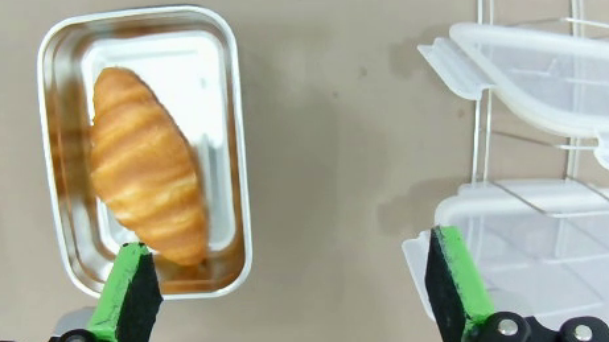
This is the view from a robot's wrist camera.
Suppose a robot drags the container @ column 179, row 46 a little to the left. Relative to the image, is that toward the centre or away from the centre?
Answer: Away from the centre.
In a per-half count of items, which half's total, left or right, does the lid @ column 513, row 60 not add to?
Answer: Left.
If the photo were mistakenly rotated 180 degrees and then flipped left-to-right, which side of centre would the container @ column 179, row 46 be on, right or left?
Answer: Left.
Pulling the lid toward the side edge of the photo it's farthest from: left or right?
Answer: Left.
